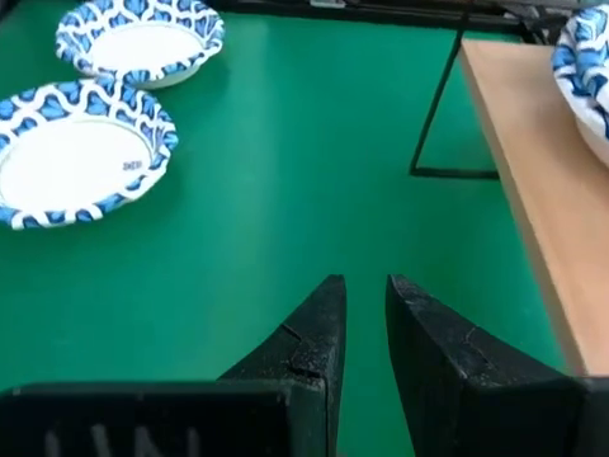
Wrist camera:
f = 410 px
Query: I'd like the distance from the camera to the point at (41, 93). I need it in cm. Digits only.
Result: 44.8
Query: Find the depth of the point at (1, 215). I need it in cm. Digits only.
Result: 33.3
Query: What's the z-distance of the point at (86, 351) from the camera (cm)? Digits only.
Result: 31.7
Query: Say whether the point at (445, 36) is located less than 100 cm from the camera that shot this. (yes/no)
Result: Yes.
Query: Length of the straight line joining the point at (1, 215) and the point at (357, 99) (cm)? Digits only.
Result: 38.8
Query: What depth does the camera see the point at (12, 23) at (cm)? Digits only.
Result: 61.4
